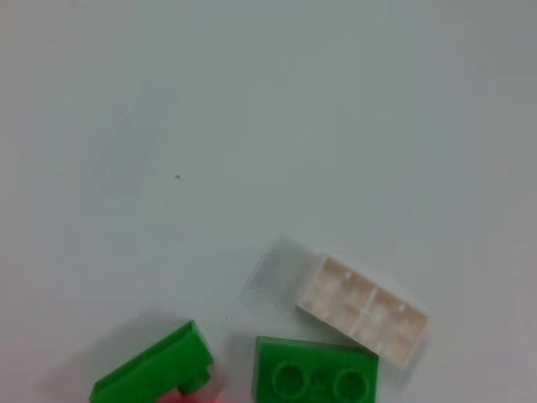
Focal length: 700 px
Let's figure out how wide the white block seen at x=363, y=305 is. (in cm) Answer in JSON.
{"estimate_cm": 1.5}

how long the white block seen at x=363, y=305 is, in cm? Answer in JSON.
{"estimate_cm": 3.2}

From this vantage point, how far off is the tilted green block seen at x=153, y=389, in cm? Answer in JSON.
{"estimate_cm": 17.5}

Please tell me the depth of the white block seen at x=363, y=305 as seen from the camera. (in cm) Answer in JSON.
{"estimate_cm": 18.2}

